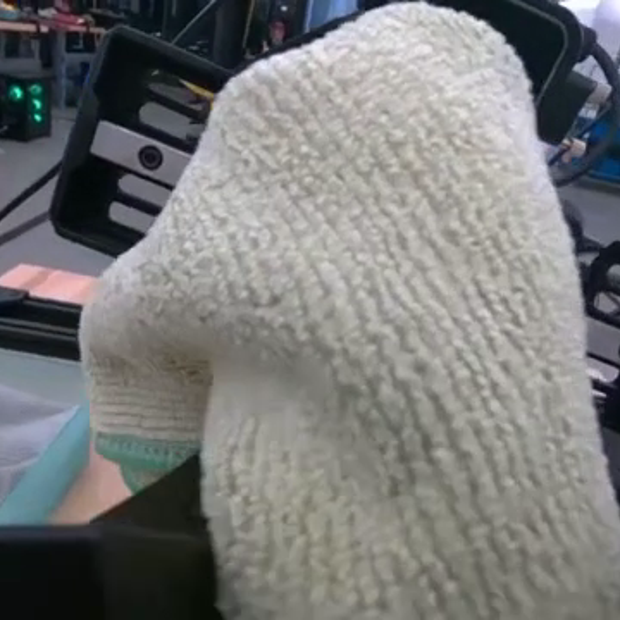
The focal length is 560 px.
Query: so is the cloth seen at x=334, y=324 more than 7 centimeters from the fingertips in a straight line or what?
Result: no
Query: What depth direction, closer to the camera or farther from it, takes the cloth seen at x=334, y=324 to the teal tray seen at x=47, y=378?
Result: farther
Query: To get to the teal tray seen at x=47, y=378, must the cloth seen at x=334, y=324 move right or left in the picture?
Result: left
